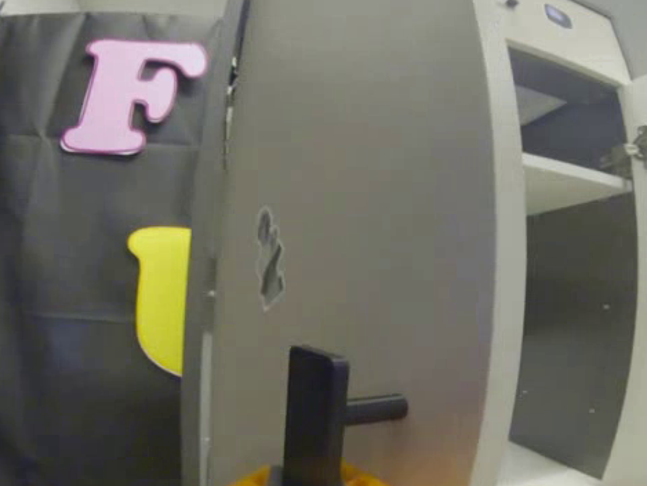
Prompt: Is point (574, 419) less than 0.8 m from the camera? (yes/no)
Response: Yes

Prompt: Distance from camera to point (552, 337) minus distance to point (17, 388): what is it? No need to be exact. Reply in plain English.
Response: Roughly -0.15 m.

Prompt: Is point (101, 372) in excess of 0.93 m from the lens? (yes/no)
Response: No

